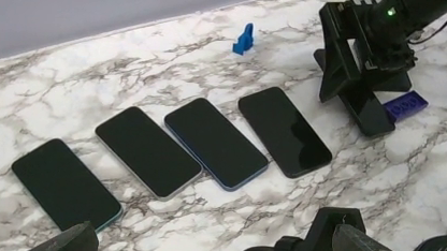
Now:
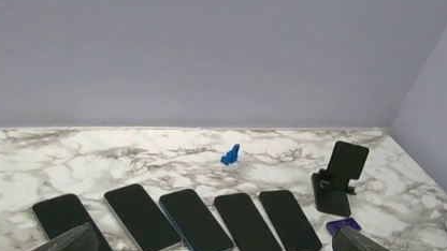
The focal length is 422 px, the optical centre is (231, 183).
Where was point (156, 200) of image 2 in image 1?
[161, 122]
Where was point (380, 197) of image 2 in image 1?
[446, 54]
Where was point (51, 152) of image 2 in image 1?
[21, 89]
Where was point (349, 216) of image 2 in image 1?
[409, 89]
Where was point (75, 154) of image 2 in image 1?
[51, 85]
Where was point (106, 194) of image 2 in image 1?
[98, 129]
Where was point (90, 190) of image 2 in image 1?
[79, 127]
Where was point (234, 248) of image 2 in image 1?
[270, 164]
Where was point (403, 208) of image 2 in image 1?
out of view
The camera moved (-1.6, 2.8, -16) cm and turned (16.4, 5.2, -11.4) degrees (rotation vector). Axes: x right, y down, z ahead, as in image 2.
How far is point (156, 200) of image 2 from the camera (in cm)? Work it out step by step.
Same point in image 1: (161, 122)
Lens distortion: small
Without the rotation = (161, 122) rotated by (-16.4, -5.2, 11.4) degrees = (123, 226)
Shift in x = 123 - 156 = -33 px
Pixels from centre = 123 - 231 = -108 px
Depth = (focal length * move right - pixels from centre * move ahead) / shift = (422 * (-1.6) - (-108) * (-16)) / (-33) = (-675.2 - 1728) / (-33) = -2403.2 / (-33) = 72.8 cm
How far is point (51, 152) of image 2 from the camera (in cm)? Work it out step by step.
Same point in image 1: (21, 89)
Lens distortion: small
Without the rotation = (21, 89) rotated by (-16.4, -5.2, 11.4) degrees = (-9, 165)
Shift in x = -9 - 51 = -60 px
Pixels from centre = -9 - 231 = -240 px
Depth = (focal length * move right - pixels from centre * move ahead) / shift = (422 * (-1.6) - (-240) * (-16)) / (-60) = (-675.2 - 3840) / (-60) = -4515.2 / (-60) = 75.3 cm
